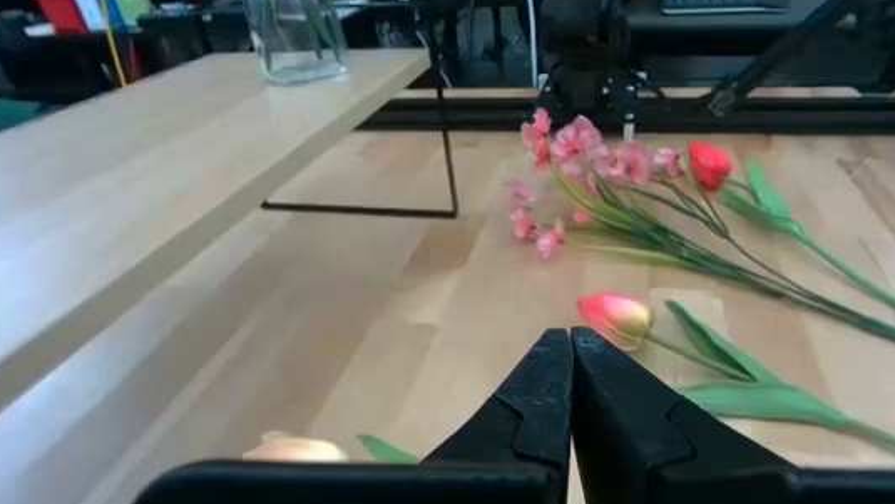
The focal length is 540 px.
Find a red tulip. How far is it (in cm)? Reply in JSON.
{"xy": [614, 313], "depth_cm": 32.2}
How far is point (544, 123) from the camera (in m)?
0.424
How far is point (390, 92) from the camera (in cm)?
34.9
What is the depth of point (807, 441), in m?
0.274
